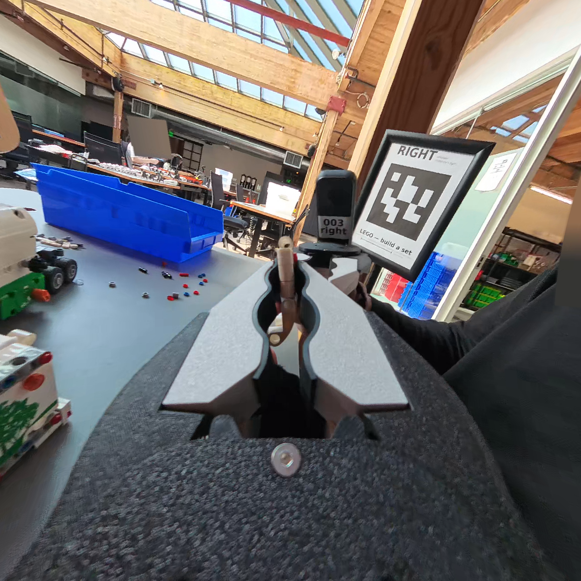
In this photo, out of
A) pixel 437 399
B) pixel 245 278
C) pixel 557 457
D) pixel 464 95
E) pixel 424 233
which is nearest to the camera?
pixel 437 399

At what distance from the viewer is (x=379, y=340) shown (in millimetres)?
84

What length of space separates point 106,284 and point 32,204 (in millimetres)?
443

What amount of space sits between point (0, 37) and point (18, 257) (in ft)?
27.320

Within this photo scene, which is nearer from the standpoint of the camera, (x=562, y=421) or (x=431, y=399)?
(x=431, y=399)

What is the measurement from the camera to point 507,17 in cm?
238.3

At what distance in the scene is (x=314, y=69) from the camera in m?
4.514

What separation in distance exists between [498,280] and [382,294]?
264.1 centimetres

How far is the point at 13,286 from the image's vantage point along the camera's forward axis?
20.5cm

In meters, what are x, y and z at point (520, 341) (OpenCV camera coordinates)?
(0.236, 0.052, 0.250)

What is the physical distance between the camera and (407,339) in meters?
0.357

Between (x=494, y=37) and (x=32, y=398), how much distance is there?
14.017 ft

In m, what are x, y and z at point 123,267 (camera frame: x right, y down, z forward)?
(-0.269, -0.038, 0.391)

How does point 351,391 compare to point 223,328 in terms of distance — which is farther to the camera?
point 223,328

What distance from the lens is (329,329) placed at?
0.088 m

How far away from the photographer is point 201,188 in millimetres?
4814

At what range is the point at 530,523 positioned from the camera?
0.550 feet

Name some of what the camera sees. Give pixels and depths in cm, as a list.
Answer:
- framed marker sign (415, 201): 58.4 cm
- blue bin (126, 217): 45.0 cm
